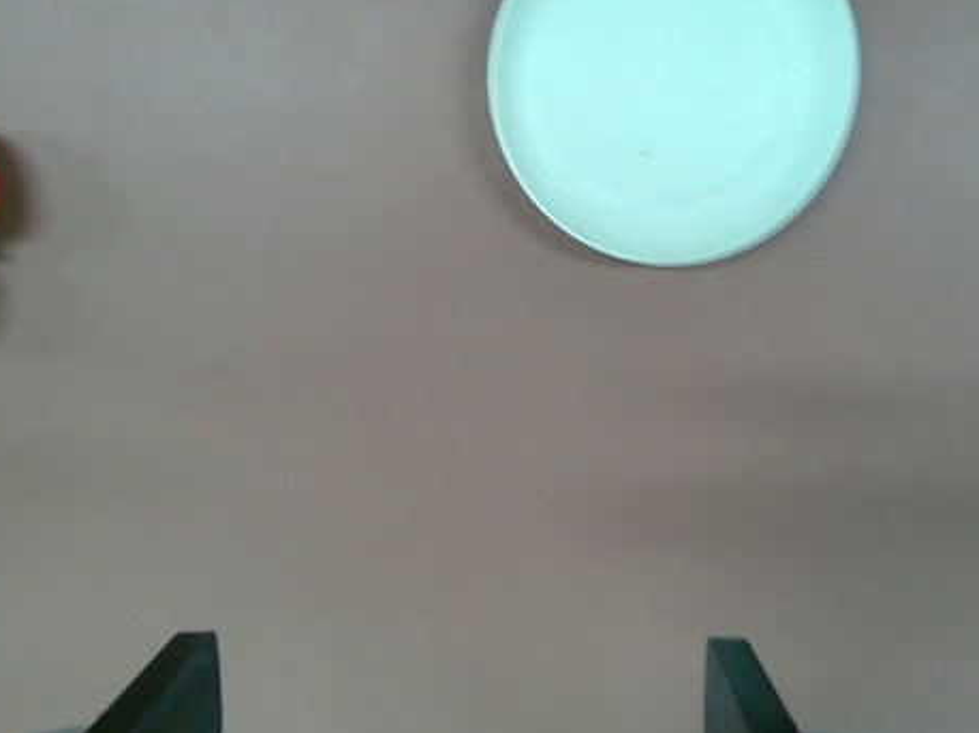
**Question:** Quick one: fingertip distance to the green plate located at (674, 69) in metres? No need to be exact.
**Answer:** The green plate is 0.45 m away.

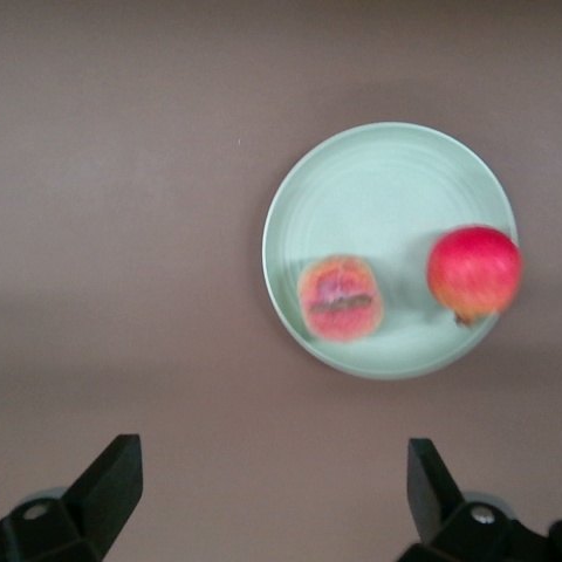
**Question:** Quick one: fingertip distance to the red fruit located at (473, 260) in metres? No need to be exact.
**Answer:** The red fruit located at (473, 260) is 0.26 m away.

